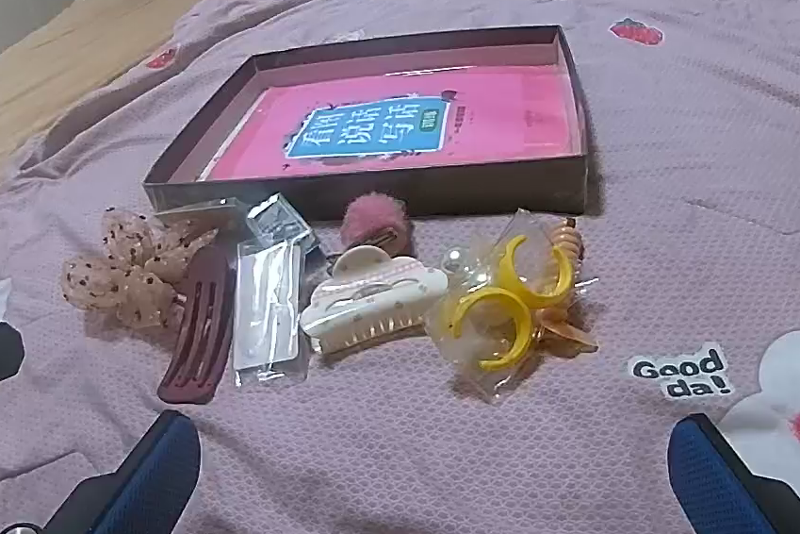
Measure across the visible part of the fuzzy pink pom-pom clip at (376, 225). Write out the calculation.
Physical size: about 3.9 cm
Edges: (342, 225), (412, 225)
Size in the image = 412 - 342 = 70 px
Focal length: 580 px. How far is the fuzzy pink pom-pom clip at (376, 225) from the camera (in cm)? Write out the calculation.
Depth = focal length * physical size / size in the image = 580 * 3.9 / 70 = 32.3 cm
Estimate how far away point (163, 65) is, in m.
0.619
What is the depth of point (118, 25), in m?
1.013
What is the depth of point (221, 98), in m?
0.483
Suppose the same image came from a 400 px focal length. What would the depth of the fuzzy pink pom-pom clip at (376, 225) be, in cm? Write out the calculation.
Depth = focal length * physical size / size in the image = 400 * 3.9 / 70 = 22.3 cm
